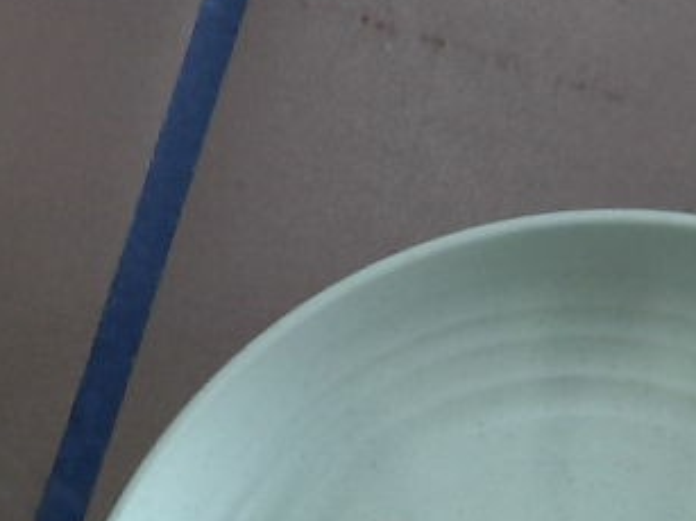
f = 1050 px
The surface at (x=177, y=309) has a depth from the camera of 0.261 metres.
The distance from the camera to the surface at (x=377, y=159) is 0.273 metres.
The surface at (x=508, y=442) lies at a distance from the surface at (x=116, y=454) of about 0.095 metres.
The surface at (x=565, y=370) and the surface at (x=377, y=159) are 0.071 metres apart.
The real-world distance between the surface at (x=454, y=263) and the surface at (x=626, y=313) is approximately 0.043 metres.
